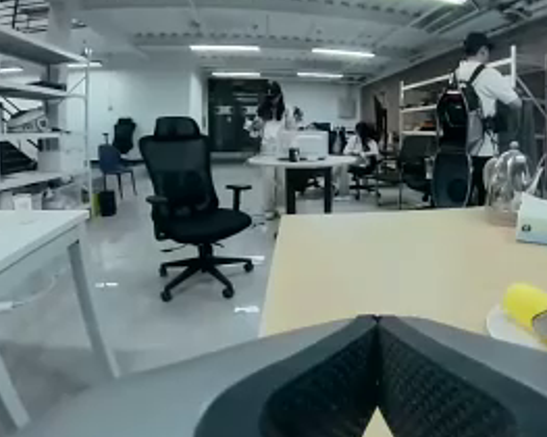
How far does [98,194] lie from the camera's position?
3.851 m

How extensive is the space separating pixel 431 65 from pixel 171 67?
4.538 meters

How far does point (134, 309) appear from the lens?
1880mm

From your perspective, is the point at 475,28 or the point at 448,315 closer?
the point at 448,315

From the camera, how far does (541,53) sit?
235.6cm

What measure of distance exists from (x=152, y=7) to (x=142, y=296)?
142.26 inches

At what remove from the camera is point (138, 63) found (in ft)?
17.370

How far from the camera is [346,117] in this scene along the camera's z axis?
212.90 inches

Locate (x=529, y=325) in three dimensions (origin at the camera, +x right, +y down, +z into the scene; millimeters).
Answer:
(292, 144, 290)

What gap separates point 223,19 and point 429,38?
3.288 m

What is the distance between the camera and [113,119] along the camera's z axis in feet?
18.272

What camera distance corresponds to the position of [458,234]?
0.685 meters

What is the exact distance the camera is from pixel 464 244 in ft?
2.020

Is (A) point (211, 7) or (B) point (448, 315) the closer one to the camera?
(B) point (448, 315)

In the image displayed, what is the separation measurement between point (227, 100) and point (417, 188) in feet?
11.867

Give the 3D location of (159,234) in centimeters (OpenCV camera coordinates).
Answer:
(-70.1, 10.3, 198.4)

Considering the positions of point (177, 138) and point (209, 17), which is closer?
point (177, 138)

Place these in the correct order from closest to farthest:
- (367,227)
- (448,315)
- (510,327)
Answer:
(510,327)
(448,315)
(367,227)

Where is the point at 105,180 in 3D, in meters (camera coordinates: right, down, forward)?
(-2.545, -0.505, 4.698)

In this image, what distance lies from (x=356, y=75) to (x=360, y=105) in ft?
1.921

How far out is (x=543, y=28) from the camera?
7.309 feet

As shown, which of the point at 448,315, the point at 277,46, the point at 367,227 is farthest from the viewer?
the point at 277,46

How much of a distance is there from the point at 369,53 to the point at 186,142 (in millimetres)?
3837
